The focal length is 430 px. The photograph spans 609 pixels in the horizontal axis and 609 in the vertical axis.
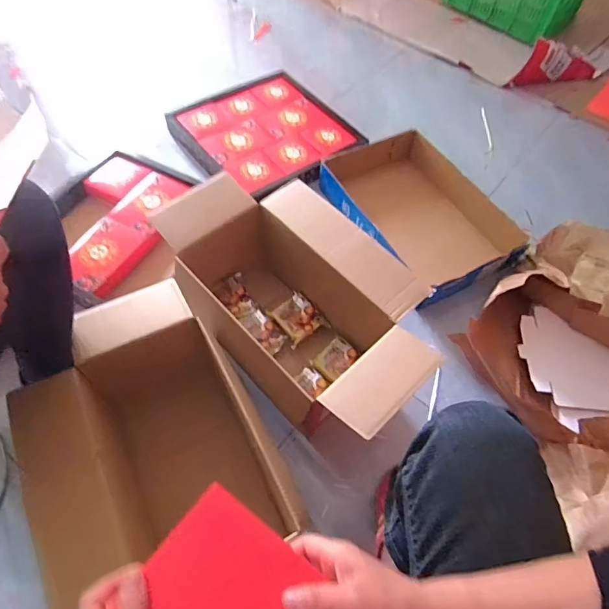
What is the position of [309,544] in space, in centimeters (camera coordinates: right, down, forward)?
(0.4, 21.7, 38.4)

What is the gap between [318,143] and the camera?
1313 millimetres

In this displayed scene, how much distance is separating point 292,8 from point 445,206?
1.240 m

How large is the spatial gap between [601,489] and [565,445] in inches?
3.59

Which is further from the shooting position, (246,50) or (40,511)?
(246,50)

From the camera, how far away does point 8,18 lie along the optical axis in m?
2.082

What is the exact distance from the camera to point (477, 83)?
1.574 m

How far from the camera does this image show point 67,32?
7.173 ft

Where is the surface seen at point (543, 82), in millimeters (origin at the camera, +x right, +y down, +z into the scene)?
(835, -777, 1562)

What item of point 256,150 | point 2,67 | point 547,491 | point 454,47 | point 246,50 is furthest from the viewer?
point 246,50

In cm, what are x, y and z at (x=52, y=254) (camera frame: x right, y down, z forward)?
(-36.3, -7.1, 62.1)

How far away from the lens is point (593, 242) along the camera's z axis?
1158 millimetres

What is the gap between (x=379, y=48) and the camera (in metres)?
1.749

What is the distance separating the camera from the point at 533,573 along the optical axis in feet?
1.114

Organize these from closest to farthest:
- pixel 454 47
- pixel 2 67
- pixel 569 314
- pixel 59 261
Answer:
pixel 59 261
pixel 569 314
pixel 2 67
pixel 454 47

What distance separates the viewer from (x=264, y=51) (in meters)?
1.911

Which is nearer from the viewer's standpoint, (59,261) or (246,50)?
(59,261)

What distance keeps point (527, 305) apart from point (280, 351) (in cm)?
57.7

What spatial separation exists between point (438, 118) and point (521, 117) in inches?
13.95

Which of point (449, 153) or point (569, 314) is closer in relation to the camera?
point (569, 314)

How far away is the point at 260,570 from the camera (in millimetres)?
365

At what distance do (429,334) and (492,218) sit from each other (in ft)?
1.272

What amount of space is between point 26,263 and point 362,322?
0.579m
